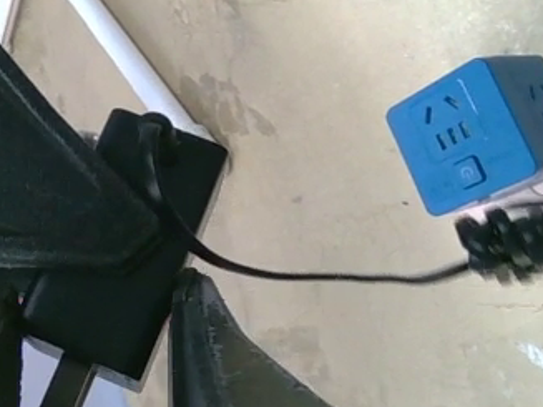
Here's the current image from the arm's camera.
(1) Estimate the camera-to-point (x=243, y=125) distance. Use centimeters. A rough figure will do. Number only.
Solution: 57
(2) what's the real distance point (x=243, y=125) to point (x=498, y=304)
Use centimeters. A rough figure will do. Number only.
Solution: 23
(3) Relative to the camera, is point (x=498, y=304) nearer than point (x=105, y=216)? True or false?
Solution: false
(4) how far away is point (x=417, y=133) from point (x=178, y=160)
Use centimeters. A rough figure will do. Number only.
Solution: 25
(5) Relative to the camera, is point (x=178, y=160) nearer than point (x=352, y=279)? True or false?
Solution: true
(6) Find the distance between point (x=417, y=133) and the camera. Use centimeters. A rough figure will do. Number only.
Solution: 36
